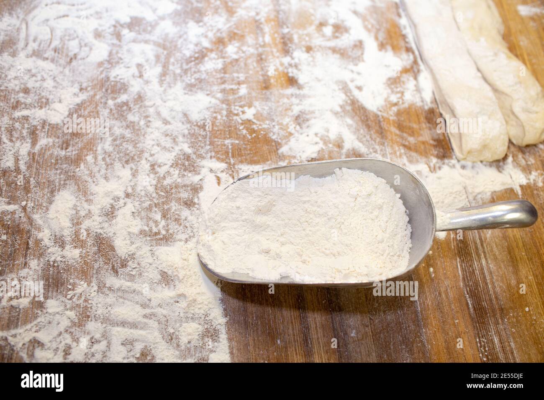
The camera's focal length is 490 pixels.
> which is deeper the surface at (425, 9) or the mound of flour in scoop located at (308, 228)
the surface at (425, 9)
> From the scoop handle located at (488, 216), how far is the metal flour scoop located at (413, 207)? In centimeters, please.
about 6.4 centimetres
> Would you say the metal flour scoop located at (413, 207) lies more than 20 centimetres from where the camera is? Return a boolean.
true
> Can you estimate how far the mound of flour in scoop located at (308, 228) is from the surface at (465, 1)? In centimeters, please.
about 36.9 centimetres
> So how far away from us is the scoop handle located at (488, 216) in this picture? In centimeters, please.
about 42.8 centimetres
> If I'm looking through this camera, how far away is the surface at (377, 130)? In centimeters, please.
about 54.0 centimetres
